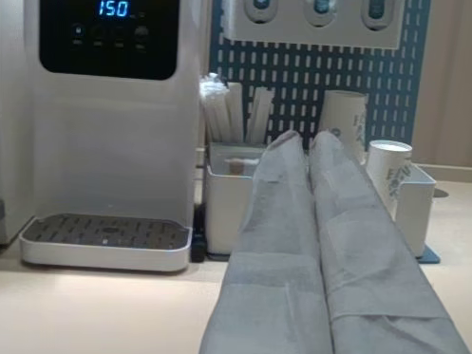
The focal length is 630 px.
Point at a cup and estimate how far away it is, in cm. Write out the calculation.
Location: (343, 110)
Edge pixels: (319, 125), (365, 127)
Span in pixels = sqrt((365 - 319)^2 + (127 - 125)^2) = 46 px
Actual span ≈ 5.9 cm
Depth = focal length * actual span / span in pixels = 630 * 5.9 / 46 = 80.8 cm
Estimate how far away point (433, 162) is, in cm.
117.4
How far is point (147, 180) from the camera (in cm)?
75.4
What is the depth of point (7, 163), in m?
0.692
